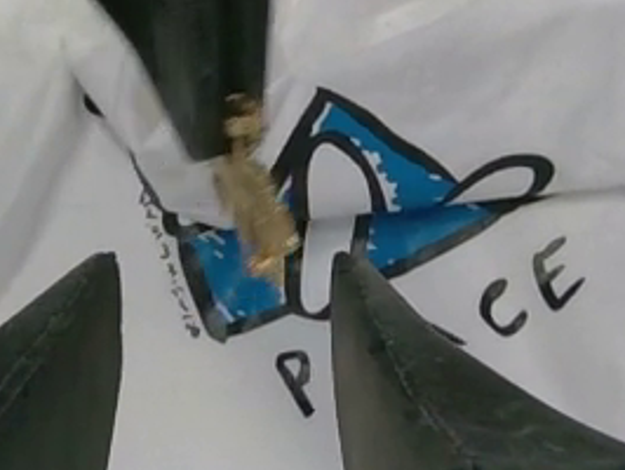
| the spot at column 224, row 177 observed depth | 195 millimetres. |
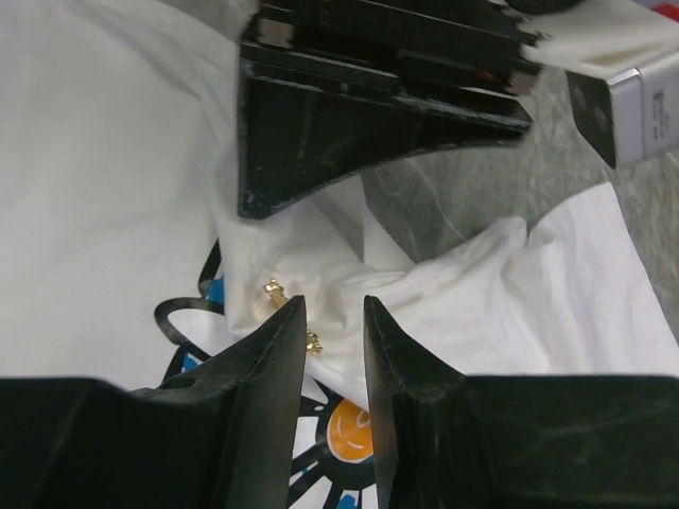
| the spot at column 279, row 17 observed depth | 117 millimetres. |
